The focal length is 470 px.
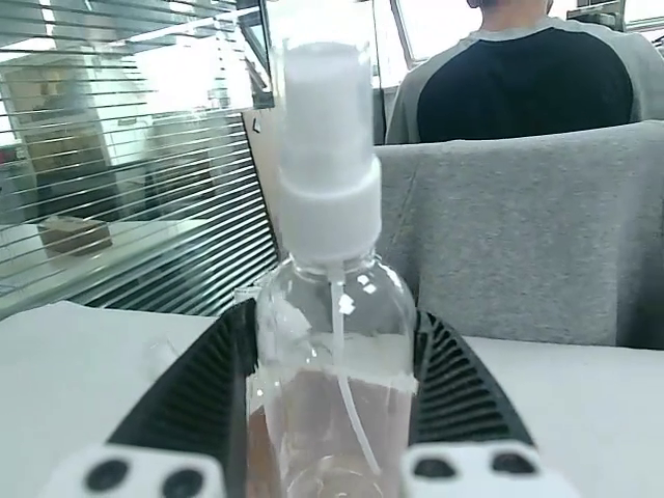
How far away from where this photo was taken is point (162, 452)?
3.01 inches

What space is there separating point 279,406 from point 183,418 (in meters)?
0.04

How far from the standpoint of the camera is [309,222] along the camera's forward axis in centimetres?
10.5

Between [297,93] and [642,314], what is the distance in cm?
51.1

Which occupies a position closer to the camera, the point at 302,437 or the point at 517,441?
the point at 517,441

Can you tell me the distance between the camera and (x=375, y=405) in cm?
12.6

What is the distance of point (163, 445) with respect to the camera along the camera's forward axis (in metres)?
0.08

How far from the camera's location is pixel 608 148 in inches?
16.69

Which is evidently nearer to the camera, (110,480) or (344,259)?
(110,480)

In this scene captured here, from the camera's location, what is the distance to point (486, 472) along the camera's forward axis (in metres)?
0.07

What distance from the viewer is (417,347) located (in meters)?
0.12

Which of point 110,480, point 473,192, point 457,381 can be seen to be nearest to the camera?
point 110,480

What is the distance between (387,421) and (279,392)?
0.03 meters

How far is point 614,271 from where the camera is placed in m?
0.47

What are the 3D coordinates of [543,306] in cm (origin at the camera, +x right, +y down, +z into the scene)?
(21.4, 6.1, 49.6)

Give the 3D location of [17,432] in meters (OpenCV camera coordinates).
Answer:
(-0.312, 0.176, 0.449)

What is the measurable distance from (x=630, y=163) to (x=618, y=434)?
236 mm

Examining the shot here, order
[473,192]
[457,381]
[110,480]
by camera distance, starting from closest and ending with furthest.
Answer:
[110,480]
[457,381]
[473,192]

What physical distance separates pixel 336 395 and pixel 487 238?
0.41 metres

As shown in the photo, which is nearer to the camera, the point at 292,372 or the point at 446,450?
the point at 446,450

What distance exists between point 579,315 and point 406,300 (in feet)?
1.41

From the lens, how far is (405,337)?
0.403 feet

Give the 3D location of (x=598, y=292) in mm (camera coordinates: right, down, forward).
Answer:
(261, 43, 476)
